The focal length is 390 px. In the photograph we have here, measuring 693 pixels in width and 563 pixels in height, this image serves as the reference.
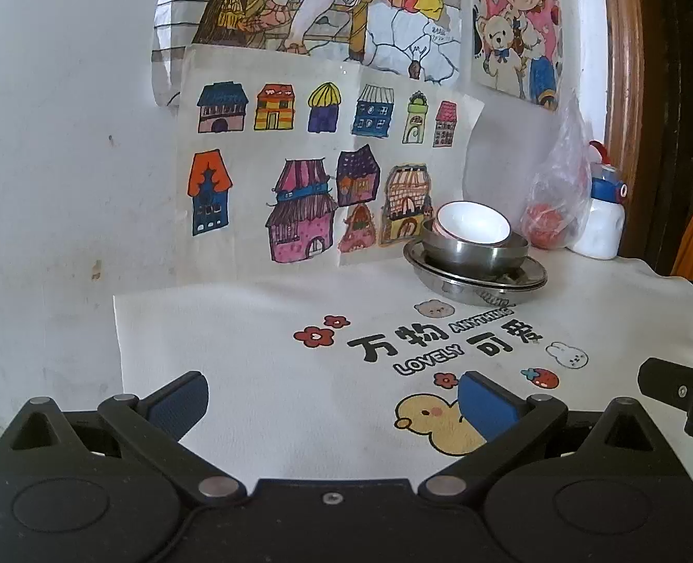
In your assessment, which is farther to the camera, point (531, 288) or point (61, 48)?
point (531, 288)

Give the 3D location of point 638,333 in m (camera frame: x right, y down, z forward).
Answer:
(0.315, 0.055, 0.328)

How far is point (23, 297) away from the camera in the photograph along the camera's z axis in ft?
0.895

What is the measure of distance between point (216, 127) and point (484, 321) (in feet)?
0.998

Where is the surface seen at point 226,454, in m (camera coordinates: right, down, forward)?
(-0.062, 0.092, 0.184)

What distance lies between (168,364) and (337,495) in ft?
0.748

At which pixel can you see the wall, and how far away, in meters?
(18, 132), 0.224 meters

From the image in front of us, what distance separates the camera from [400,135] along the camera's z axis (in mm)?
432

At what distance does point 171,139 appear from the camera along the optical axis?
1.004ft

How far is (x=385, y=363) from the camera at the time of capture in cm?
27.6

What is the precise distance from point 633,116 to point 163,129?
73.9cm

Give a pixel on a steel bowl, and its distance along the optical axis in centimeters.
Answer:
(477, 252), 36.8 centimeters

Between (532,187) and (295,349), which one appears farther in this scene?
(532,187)

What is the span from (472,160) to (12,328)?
597mm

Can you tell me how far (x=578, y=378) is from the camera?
0.860 feet

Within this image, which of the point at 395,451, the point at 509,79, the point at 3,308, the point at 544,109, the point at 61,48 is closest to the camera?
the point at 395,451

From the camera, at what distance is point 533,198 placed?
575 mm

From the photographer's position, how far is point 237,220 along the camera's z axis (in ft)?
1.211

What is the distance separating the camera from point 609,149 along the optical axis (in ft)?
1.889

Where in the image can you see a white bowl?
(472, 221)
